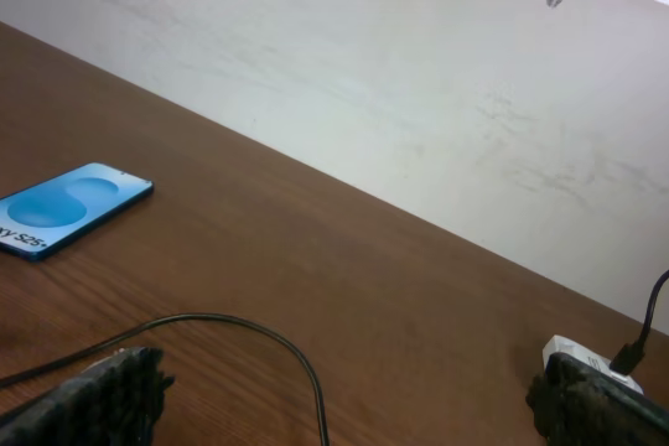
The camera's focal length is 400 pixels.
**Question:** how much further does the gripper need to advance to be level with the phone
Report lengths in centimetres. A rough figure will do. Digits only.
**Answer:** 24

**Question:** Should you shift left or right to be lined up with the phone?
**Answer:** left

